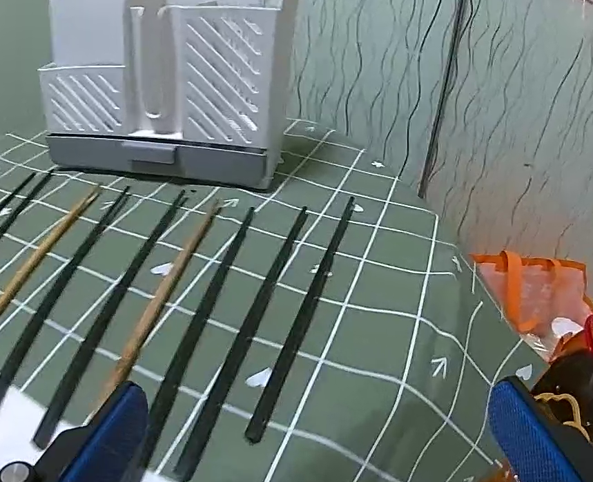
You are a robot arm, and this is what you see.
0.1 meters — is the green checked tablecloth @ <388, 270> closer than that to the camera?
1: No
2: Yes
1

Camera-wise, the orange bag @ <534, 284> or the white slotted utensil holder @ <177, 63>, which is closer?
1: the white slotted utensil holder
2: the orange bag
1

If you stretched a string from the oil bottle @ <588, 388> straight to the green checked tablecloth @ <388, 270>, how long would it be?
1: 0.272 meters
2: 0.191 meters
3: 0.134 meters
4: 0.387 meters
4

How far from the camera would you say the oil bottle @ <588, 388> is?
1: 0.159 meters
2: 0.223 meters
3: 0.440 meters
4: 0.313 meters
3

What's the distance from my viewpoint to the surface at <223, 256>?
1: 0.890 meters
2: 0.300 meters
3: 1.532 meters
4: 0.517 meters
2

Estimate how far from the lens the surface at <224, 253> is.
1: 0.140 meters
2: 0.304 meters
2

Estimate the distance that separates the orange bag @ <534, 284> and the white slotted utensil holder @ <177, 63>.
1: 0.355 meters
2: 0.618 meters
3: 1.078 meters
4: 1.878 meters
2

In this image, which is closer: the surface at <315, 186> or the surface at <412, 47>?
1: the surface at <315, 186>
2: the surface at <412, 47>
1

